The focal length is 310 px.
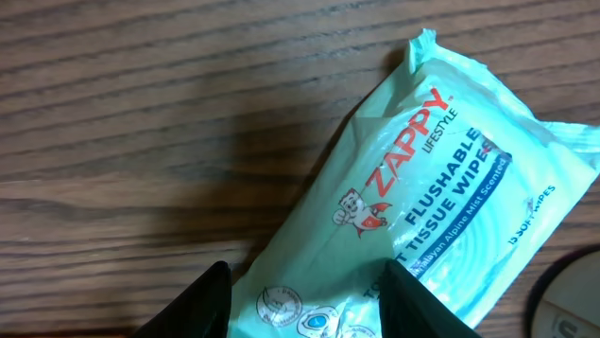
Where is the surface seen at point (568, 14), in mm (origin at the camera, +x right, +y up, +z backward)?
(96, 55, -108)

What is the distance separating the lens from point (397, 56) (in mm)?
107

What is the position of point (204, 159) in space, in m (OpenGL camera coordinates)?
(-0.034, 0.003, -0.108)

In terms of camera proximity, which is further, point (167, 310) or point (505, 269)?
point (505, 269)

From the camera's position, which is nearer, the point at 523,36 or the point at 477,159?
the point at 477,159

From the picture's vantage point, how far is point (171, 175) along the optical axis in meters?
0.108

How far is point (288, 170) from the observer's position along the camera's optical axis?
0.364ft

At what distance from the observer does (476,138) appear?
0.087 m

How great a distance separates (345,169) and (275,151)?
29 mm

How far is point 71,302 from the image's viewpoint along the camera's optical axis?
0.114m

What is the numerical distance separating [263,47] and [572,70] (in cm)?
11.3

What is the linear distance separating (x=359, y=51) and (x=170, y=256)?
10.0 cm

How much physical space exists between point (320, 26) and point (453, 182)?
0.065 metres

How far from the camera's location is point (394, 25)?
0.344 feet

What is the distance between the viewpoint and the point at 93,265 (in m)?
0.112

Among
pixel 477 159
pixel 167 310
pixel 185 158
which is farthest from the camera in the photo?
pixel 185 158

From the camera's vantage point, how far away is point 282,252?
98mm

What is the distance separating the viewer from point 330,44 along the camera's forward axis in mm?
105

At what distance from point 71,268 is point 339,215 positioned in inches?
3.95

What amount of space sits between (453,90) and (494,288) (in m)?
0.064

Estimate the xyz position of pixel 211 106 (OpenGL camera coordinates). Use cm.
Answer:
(-3.0, 2.1, -10.5)

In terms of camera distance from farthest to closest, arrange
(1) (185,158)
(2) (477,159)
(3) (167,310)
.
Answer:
(1) (185,158) → (2) (477,159) → (3) (167,310)

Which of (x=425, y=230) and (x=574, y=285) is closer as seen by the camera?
(x=425, y=230)
